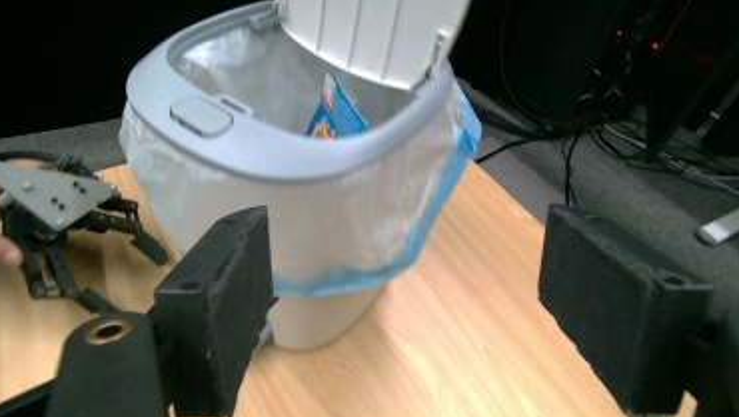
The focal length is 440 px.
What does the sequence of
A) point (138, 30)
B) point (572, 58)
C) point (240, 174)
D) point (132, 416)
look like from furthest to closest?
point (572, 58) > point (138, 30) > point (240, 174) > point (132, 416)

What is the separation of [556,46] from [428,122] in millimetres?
1544

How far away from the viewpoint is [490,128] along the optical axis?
6.072 feet

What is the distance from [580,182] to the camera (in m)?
1.662

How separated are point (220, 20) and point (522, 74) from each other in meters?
1.632

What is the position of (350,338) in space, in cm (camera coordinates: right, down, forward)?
(-1.9, 12.8, 43.1)

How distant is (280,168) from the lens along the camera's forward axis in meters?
0.228

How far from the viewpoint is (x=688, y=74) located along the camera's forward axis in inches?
60.00

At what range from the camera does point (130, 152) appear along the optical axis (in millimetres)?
287

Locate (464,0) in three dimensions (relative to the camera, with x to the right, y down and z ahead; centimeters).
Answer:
(6.0, -13.1, 27.1)

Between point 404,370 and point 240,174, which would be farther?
point 404,370

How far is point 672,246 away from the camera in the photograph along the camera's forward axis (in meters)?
1.475

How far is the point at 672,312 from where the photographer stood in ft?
0.203

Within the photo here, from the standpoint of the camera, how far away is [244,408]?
37.7 centimetres

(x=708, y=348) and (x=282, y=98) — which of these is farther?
(x=282, y=98)

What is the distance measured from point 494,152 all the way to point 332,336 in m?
1.461

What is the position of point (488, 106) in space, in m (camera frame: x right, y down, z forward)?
(0.520, -0.447, 1.892)

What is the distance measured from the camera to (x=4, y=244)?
0.366m

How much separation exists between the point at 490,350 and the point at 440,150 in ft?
0.776

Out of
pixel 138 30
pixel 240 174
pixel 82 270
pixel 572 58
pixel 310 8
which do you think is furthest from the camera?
pixel 572 58

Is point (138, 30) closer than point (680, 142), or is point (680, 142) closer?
point (138, 30)

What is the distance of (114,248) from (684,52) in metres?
2.079

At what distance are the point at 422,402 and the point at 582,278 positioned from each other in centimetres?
35.9
